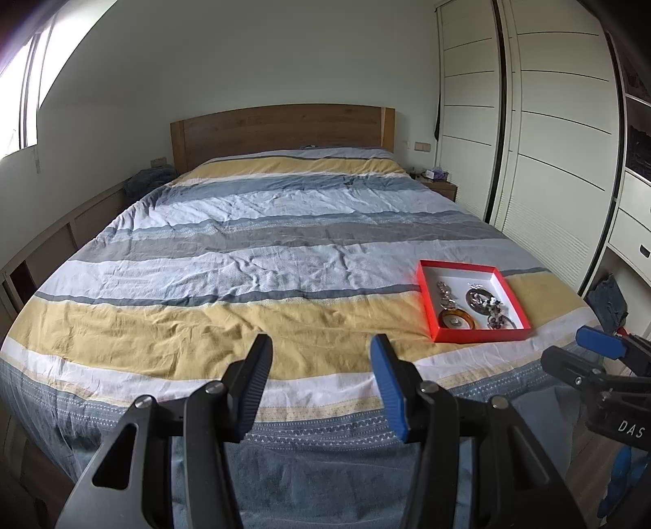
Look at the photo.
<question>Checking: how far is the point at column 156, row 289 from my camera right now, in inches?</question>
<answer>18.6in</answer>
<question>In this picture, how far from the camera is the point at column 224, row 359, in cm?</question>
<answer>33.7cm</answer>
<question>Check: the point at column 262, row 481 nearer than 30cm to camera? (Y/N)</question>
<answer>Y</answer>
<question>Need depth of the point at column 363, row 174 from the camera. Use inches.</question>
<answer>58.8in</answer>
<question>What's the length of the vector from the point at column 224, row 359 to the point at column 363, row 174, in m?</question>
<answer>1.446m</answer>
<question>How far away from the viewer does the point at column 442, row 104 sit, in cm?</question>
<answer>170.9cm</answer>
